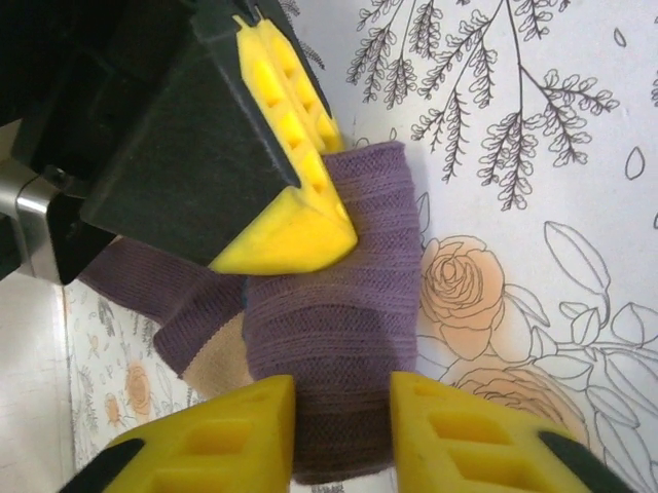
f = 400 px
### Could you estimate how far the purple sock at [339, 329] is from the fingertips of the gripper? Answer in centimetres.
1.5 centimetres

